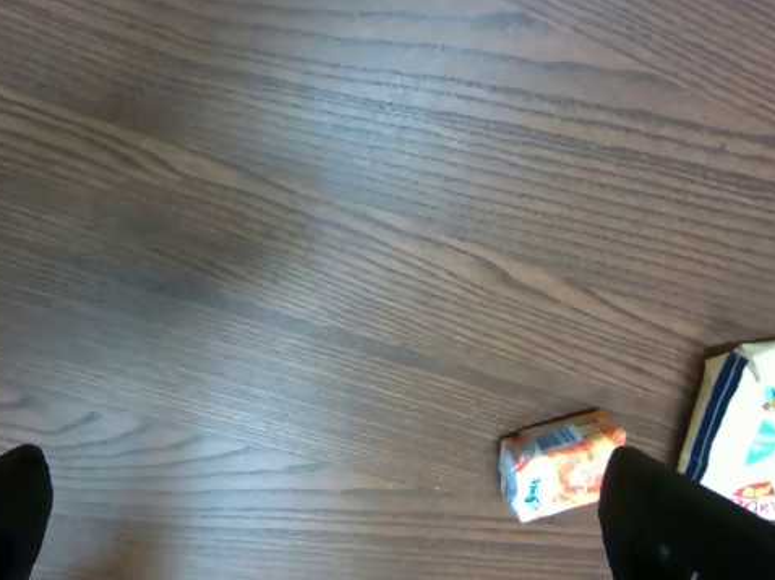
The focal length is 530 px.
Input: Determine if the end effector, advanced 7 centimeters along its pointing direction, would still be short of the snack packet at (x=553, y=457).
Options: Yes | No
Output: Yes
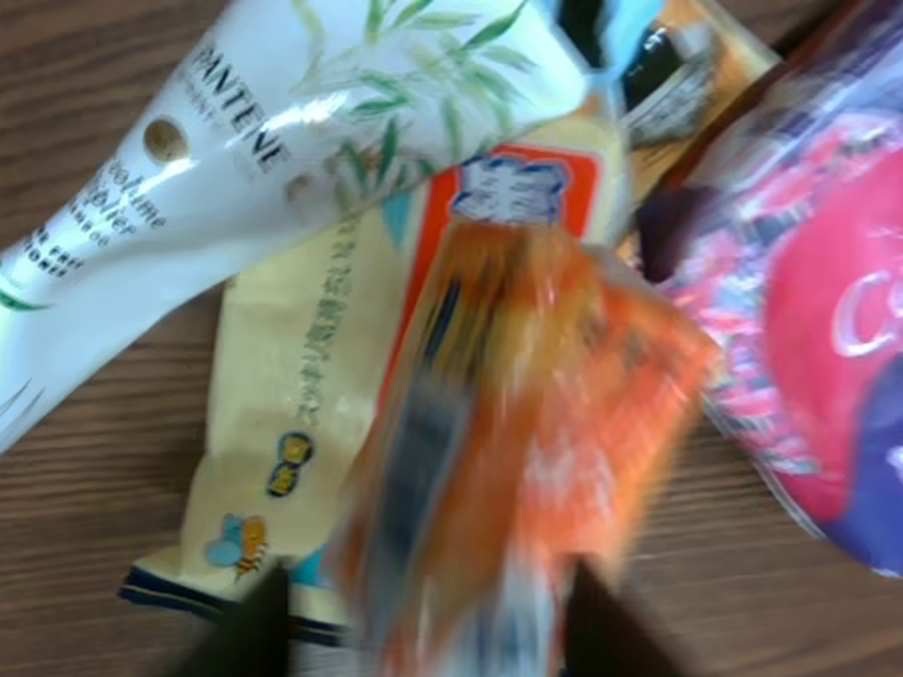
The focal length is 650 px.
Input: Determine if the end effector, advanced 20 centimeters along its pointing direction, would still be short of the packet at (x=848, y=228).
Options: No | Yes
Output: No
